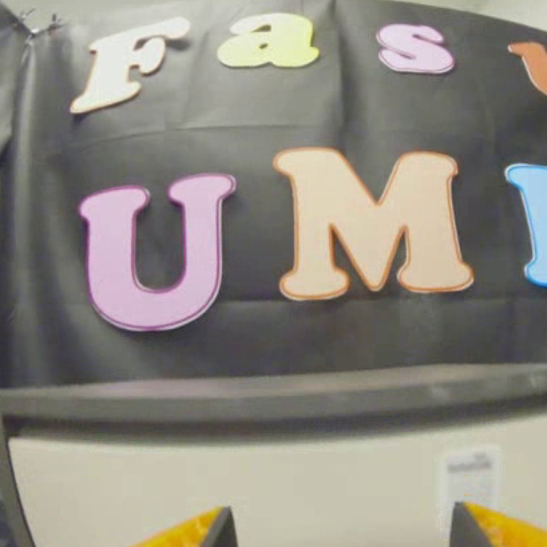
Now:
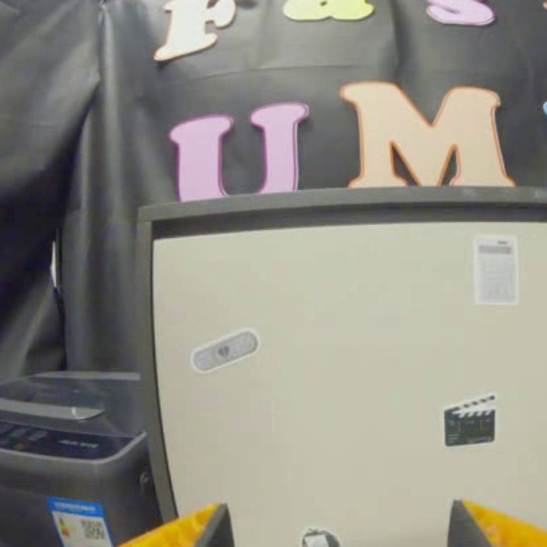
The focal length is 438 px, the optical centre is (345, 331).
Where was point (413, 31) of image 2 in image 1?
[363, 82]
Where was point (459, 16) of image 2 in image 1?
[415, 63]
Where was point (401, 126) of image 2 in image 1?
[343, 204]
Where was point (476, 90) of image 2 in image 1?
[431, 155]
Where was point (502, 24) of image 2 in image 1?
[461, 72]
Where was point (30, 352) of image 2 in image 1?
out of view
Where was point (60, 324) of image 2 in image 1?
out of view
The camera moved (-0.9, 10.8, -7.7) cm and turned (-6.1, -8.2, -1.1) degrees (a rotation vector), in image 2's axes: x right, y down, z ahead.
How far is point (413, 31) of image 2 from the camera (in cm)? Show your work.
In image 1: (363, 82)
Lens distortion: too large to triangulate
Depth by eye ~ 56.2 cm
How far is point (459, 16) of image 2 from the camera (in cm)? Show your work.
In image 1: (415, 63)
Lens distortion: too large to triangulate
Depth by eye ~ 56.2 cm
